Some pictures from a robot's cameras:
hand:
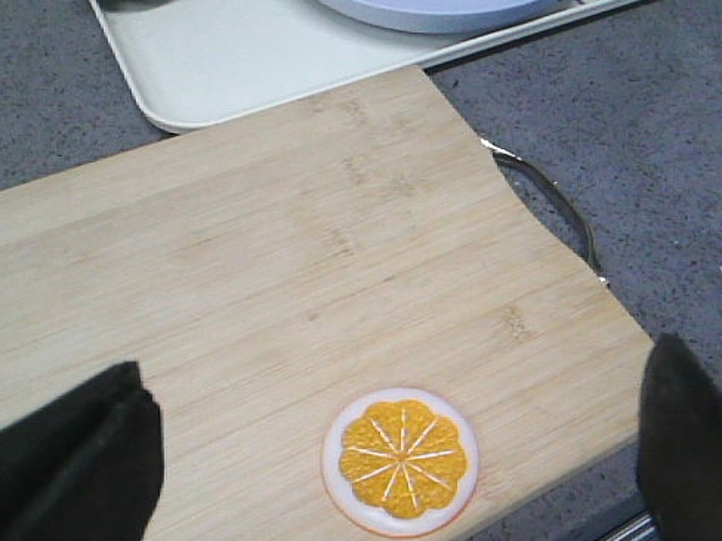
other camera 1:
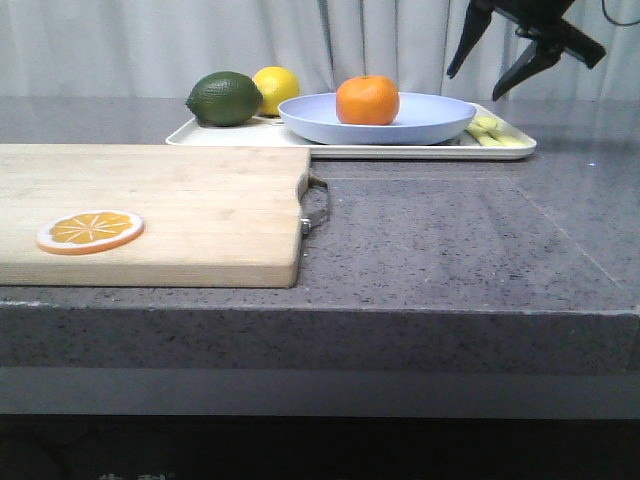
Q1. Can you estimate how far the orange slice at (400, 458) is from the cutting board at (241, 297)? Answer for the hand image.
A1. around 0.101 meters

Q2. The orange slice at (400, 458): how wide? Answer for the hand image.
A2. around 0.058 meters

